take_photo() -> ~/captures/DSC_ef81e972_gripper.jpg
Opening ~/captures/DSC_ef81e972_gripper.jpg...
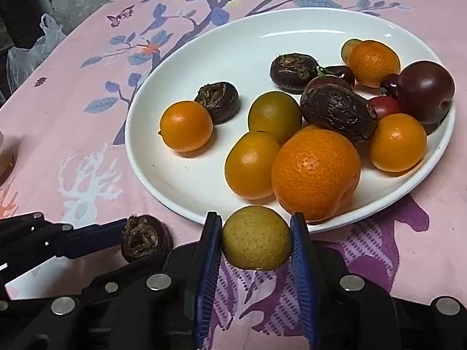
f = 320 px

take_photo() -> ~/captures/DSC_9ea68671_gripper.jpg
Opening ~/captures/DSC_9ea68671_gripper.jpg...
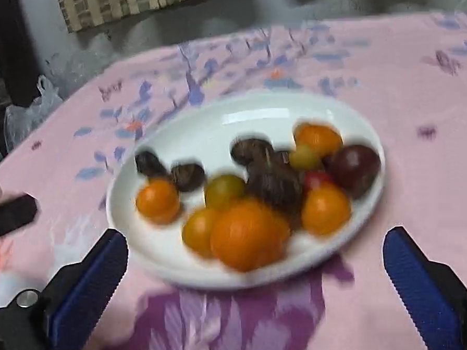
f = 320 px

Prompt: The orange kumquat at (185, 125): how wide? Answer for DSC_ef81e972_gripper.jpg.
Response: around 4.1 centimeters

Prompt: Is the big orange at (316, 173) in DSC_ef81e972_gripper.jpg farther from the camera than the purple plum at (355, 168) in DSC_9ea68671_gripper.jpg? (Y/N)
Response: N

